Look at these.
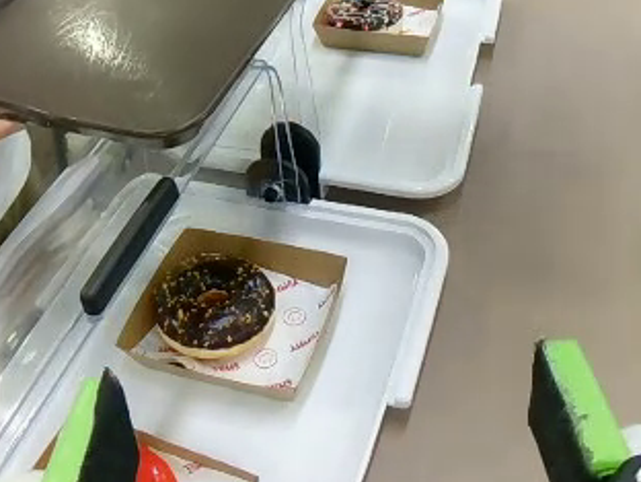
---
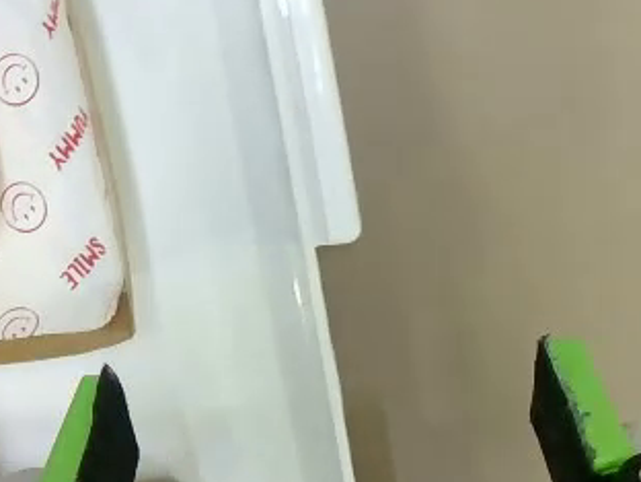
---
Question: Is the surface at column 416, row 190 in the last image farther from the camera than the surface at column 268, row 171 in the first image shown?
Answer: no

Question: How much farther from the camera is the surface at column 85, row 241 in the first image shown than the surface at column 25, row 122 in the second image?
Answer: 17.2 centimetres

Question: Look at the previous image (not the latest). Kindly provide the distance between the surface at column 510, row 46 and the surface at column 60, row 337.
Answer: approximately 66.7 centimetres

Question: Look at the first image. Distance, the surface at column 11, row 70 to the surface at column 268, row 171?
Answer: approximately 22.8 centimetres

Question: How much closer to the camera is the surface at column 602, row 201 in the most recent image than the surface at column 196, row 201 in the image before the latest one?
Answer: 40.5 centimetres

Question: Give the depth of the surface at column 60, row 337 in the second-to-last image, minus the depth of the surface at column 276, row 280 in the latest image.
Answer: 11.1 centimetres

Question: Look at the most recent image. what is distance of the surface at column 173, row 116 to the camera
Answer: approximately 23.8 centimetres

